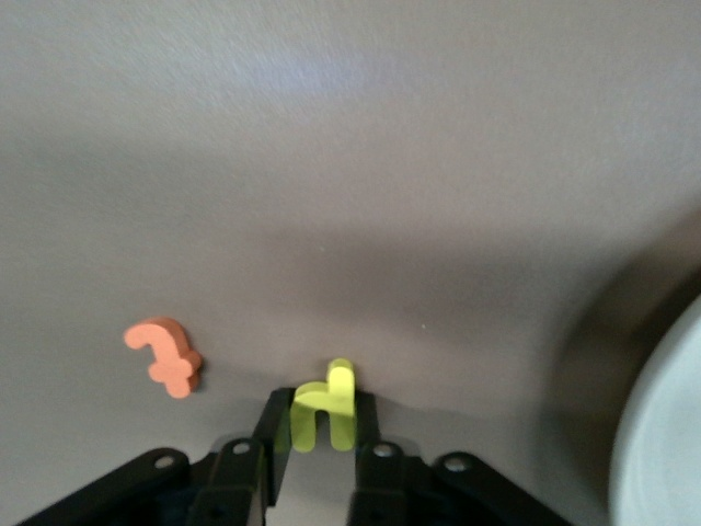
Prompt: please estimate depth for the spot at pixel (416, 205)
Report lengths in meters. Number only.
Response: 0.138

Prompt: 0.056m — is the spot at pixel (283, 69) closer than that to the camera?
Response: No.

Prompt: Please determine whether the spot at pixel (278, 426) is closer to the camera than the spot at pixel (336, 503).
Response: Yes.

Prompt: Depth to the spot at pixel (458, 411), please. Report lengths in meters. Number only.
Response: 0.154

